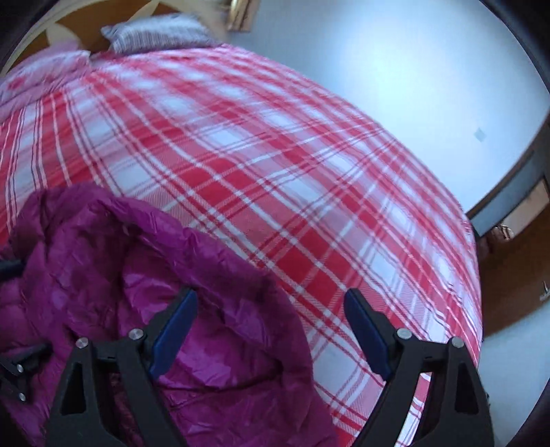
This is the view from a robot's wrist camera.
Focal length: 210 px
[INFO] the surface at (366, 104) camera distance (centimetres): 141
[INFO] true distance the surface at (233, 302) to the surface at (366, 104) (centimetres): 191
[INFO] closer to camera (the surface at (438, 146) vs the surface at (233, 302)): surface at (233, 302)
